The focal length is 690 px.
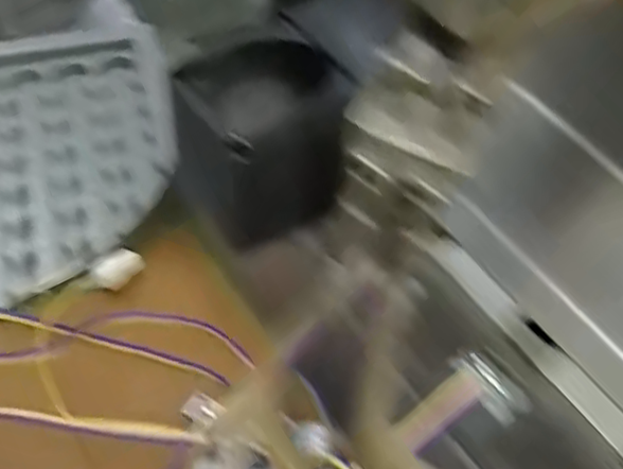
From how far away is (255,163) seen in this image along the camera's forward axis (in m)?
0.23

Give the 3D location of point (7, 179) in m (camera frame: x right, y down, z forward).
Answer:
(-0.220, -0.039, 0.498)

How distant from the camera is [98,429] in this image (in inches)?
11.91

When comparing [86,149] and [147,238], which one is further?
[86,149]

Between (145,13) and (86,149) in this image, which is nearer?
(86,149)

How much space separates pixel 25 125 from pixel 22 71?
55mm

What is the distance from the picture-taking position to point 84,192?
49.9 cm

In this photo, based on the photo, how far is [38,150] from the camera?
1.685 ft

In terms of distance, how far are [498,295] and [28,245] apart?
1.155 feet

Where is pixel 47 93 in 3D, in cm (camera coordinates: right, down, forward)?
(-21.2, -11.2, 55.1)

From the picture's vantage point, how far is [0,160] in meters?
0.51

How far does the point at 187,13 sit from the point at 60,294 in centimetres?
33.2

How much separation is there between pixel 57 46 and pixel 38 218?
0.17m

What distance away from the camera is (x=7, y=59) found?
55.5 centimetres

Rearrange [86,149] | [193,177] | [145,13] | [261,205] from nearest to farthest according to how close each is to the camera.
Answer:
[261,205]
[193,177]
[86,149]
[145,13]

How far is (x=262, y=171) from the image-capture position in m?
0.23

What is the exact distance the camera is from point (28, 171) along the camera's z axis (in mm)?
501

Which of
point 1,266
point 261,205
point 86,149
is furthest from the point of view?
point 86,149

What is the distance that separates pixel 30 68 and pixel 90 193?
0.457 ft

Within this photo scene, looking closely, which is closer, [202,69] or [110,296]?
[202,69]

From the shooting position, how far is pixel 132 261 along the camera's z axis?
391 millimetres

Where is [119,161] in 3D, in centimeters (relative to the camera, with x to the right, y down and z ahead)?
(-14.5, -5.5, 52.2)

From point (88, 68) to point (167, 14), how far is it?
0.289 ft
